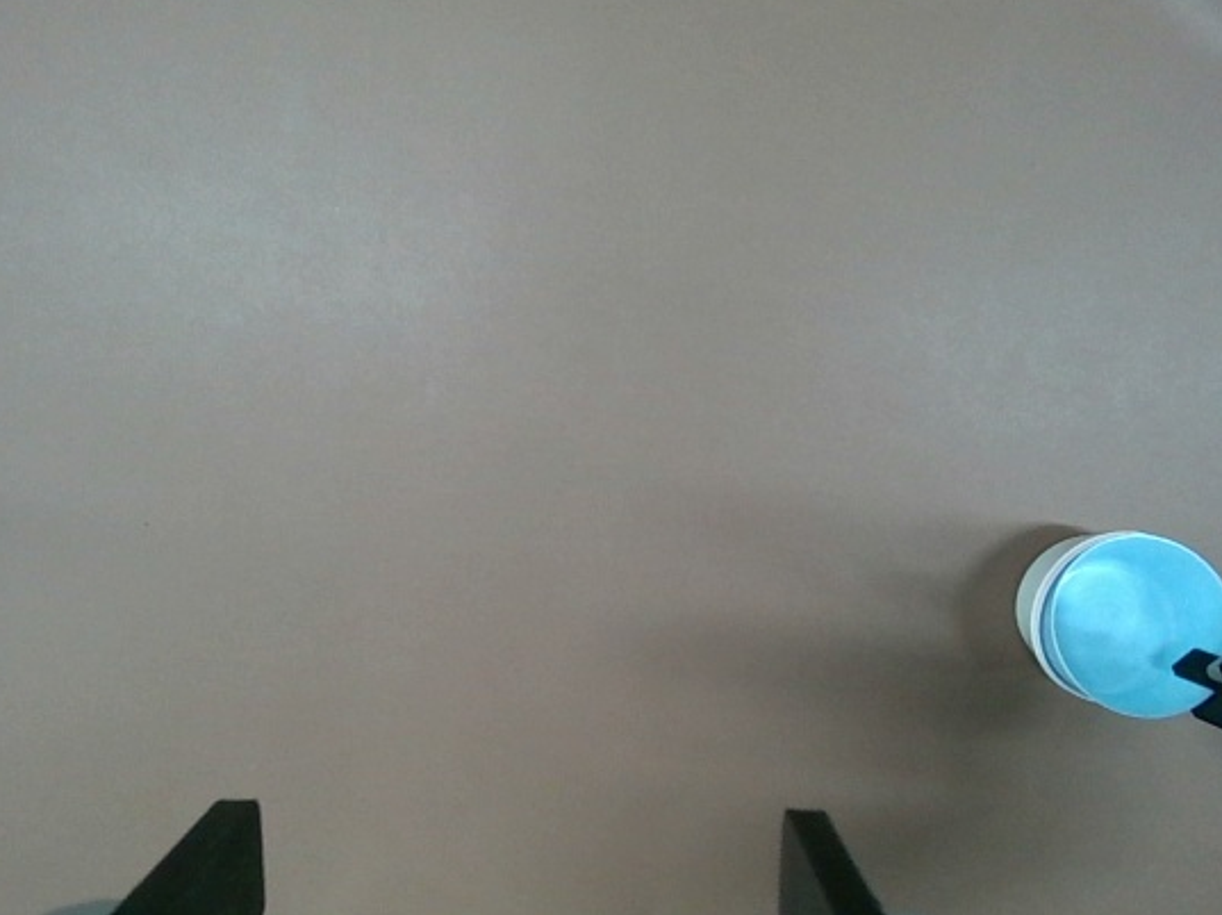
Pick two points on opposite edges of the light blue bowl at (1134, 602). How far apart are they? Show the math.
True span ≈ 11.9 cm
Opposite edges: (1099, 704), (1178, 545)
Apparent span = √((1178 - 1099)² + (704 - 545)²) = 178 px
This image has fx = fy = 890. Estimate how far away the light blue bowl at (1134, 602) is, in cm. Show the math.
Distance = focal length × true span / apparent span = 890 × 11.9 / 178 = 59.5 cm
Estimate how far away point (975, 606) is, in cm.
64.0
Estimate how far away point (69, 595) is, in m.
0.634
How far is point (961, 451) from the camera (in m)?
0.622
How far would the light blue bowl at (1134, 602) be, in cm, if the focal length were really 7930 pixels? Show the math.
Distance = focal length × true span / apparent span = 7930 × 11.9 / 178 = 530.2 cm
